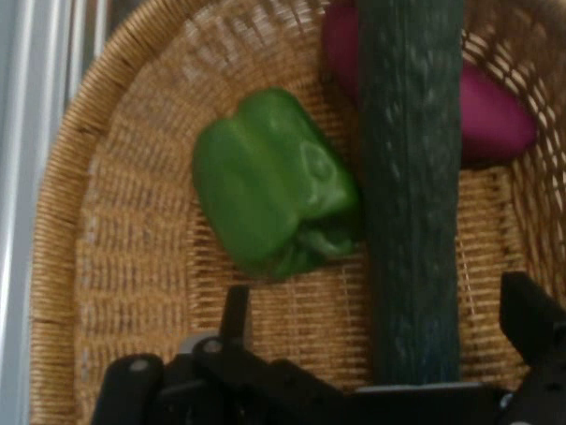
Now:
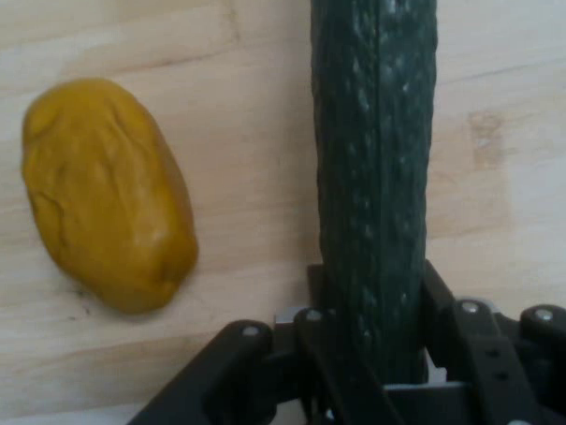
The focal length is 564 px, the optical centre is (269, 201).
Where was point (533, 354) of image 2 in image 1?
out of view
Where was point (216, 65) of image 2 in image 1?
out of view
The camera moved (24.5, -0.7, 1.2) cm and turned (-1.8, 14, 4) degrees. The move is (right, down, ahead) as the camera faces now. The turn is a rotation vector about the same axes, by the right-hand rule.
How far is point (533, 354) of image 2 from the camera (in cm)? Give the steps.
Match in image 1: out of view, so can't triangulate
Depth ≈ 13.7 cm
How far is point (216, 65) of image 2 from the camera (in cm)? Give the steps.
Match in image 1: out of view, so can't triangulate
Depth ≈ 23.3 cm
